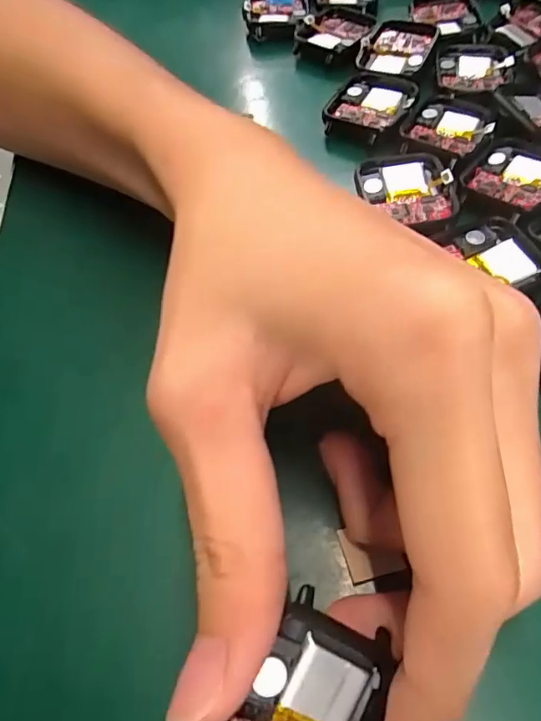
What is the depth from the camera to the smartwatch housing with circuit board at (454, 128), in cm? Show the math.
Opposite edges: (406, 119), (491, 134)
True span across the line of sight ~ 3.9 cm
Span in pixels = sqrt((491 - 406)**2 + (134 - 119)**2) = 86 px
Focal length ~ 500 px
Depth = focal length * true span / span in pixels = 500 * 3.9 / 86 = 22.7 cm
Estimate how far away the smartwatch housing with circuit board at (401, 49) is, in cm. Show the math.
Opposite edges: (359, 48), (434, 48)
True span across the line of sight ~ 3.9 cm
Span in pixels = 434 - 359 = 75 px
Depth = focal length * true span / span in pixels = 500 * 3.9 / 75 = 26.0 cm
